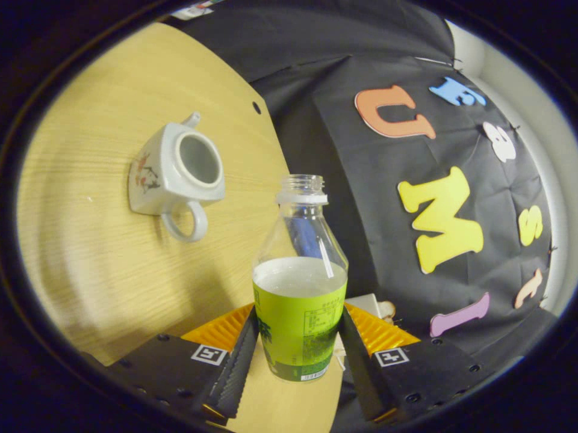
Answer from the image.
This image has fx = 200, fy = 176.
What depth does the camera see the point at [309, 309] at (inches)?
3.7

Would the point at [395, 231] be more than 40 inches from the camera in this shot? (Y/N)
N

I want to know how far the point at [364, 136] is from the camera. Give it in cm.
62.7

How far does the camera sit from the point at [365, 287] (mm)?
584

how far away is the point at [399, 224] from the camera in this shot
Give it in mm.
574

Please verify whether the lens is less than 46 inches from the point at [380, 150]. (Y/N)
Y

